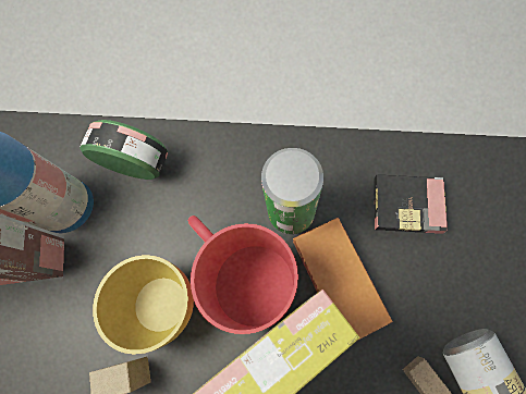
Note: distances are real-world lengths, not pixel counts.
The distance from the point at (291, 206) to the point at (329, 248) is 11.5 cm.
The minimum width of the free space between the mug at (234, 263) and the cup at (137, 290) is 1.4 cm.
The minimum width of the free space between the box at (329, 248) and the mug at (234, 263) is 1.4 cm.
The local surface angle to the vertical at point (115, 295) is 9 deg.
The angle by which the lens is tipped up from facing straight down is 16 deg.
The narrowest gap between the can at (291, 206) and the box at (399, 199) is 6.8 cm.
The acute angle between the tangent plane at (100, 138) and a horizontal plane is 11 deg.
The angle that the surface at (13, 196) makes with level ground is 90 deg.
